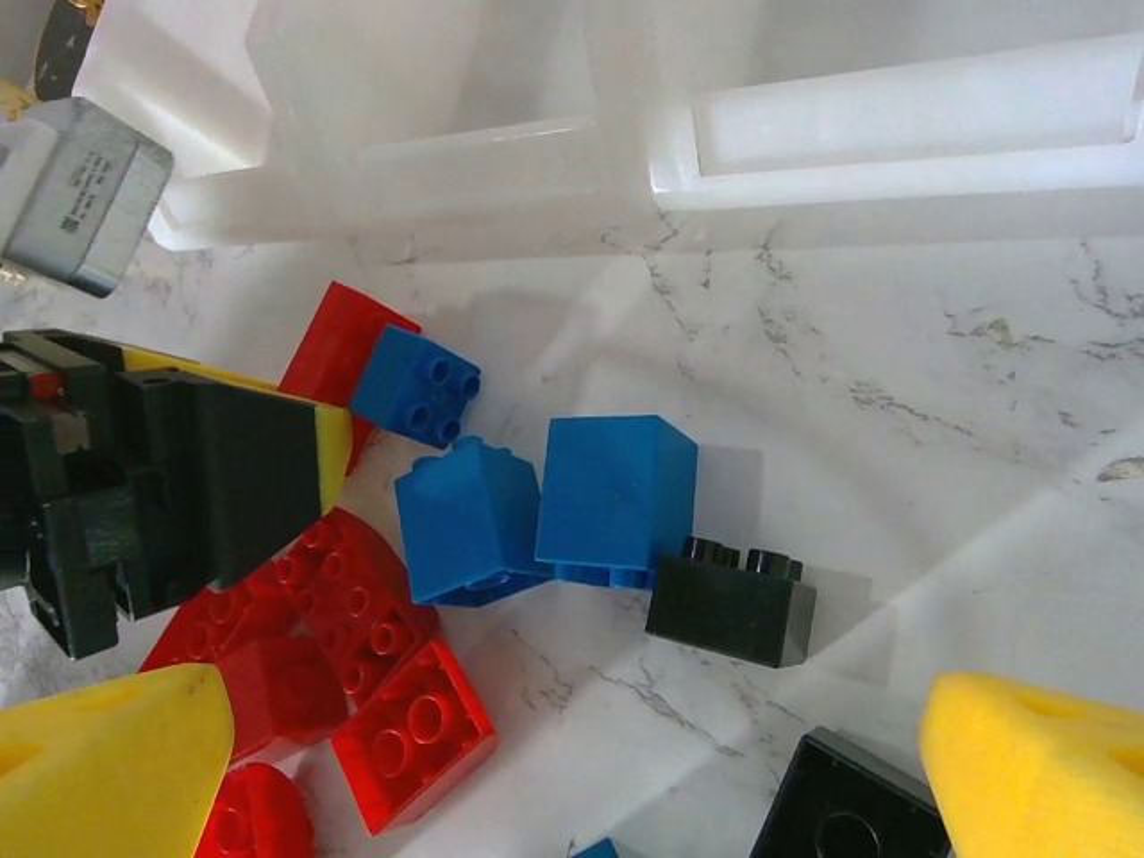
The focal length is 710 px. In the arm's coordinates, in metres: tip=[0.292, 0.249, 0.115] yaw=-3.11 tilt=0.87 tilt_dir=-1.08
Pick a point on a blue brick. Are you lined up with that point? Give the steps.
Blue brick: at (415, 392)
Spot straight below the gripper: (766, 690)
Error right in the picture ~ -0.096 m
Error up in the picture ~ 0.089 m
Picture right, in the arm's axes = (cos(yaw), sin(yaw)) = (cos(-3.11), sin(-3.11)) = (-1.000, -0.032)
Picture up, in the arm's axes = (-sin(yaw), cos(yaw)) = (0.032, -1.000)
Move = error right * picture right + error up * picture up = -0.096 * (-1.000, -0.032) + 0.089 * (0.032, -1.000) = (0.099, -0.086) m
New position = tip + move = (0.292, 0.249) + (0.099, -0.086) = (0.391, 0.163) m
Distance to move = sqrt(0.099**2 + (-0.086)**2) = 0.131 m
Lined up (within 0.02 m)? 0.131 >= 0.02, so no
